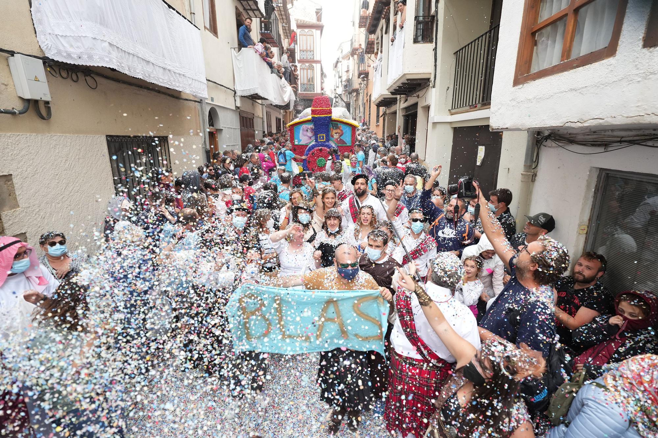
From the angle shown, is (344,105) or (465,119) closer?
(465,119)

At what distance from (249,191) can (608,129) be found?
5204 millimetres

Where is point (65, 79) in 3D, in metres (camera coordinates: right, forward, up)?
(-3.62, 4.23, 1.93)

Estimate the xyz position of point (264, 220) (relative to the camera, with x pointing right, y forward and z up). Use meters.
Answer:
(-0.83, 3.99, -0.02)

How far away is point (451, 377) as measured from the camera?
6.88 feet

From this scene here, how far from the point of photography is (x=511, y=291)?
230 centimetres

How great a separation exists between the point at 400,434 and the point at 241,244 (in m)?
2.65

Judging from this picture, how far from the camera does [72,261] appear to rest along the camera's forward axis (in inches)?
136

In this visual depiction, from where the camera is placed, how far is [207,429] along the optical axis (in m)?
2.64

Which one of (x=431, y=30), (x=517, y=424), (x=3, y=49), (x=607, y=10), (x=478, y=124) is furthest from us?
(x=431, y=30)

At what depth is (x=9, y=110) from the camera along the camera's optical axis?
3451 millimetres

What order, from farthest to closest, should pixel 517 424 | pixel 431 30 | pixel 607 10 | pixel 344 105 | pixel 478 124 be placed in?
1. pixel 344 105
2. pixel 431 30
3. pixel 478 124
4. pixel 607 10
5. pixel 517 424

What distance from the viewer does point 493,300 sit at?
2.62 metres

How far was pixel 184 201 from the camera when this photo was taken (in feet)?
13.9

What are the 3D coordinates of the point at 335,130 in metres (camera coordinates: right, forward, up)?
(0.24, 11.09, 3.20)

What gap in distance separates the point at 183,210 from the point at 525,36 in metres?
4.44

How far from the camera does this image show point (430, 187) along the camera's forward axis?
14.9 feet

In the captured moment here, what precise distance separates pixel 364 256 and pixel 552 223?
2749 millimetres

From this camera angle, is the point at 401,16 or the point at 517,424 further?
the point at 401,16

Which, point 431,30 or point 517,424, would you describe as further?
point 431,30

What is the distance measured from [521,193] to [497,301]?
339 cm

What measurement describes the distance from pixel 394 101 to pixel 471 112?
35.0 ft

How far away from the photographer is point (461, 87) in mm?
8406
